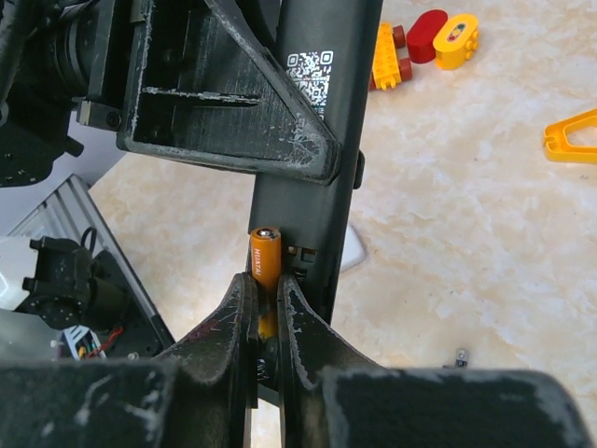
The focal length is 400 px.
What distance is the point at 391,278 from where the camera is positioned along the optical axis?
16.97 inches

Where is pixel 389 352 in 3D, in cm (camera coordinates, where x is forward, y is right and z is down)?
(39.9, 8.9, 12.6)

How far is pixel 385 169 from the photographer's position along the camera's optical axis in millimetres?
492

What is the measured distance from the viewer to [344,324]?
427 mm

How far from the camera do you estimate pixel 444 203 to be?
17.63 inches

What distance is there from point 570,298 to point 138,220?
0.545 metres

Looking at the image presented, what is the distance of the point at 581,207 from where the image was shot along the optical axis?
0.398 meters

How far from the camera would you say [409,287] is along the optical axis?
1.382 ft

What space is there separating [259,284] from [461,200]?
370 millimetres

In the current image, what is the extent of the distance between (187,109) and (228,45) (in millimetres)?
29

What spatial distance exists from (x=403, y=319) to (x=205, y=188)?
13.05 inches

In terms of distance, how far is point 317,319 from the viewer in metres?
0.099

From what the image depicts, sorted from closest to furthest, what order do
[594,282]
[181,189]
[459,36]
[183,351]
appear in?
[183,351]
[594,282]
[459,36]
[181,189]

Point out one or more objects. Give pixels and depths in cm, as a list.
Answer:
- orange-brown battery (265,251): 13.2 cm
- black remote (305,209): 13.9 cm

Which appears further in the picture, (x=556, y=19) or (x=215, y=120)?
(x=556, y=19)

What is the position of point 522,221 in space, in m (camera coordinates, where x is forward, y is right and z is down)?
(0.411, 0.223, -0.002)

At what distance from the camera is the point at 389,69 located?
1.705ft

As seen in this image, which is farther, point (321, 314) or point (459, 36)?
point (459, 36)
